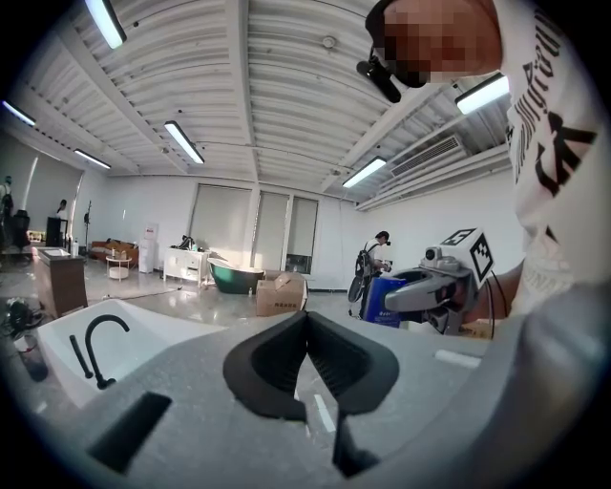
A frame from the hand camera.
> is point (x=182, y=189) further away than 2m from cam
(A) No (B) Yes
B
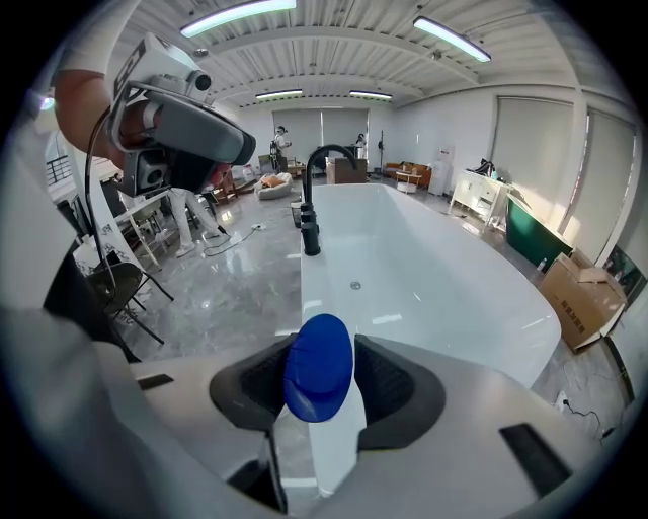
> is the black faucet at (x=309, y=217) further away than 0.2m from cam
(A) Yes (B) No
A
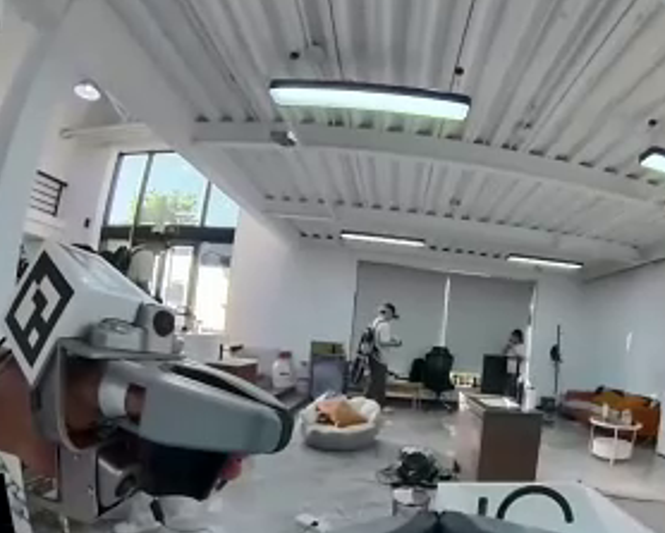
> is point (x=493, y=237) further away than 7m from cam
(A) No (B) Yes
A
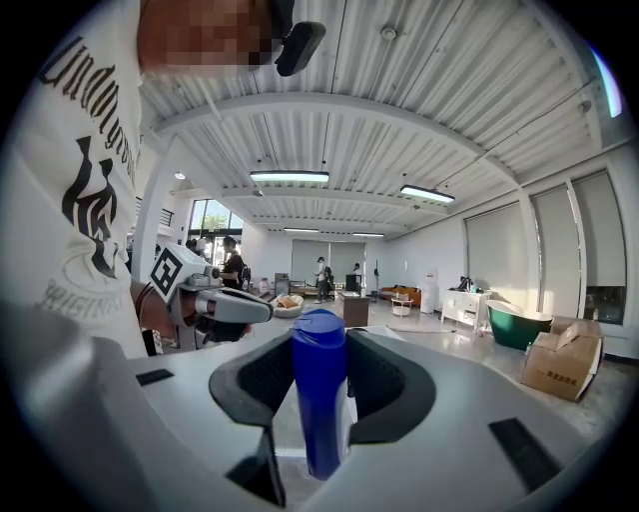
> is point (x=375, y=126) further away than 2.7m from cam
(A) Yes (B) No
B
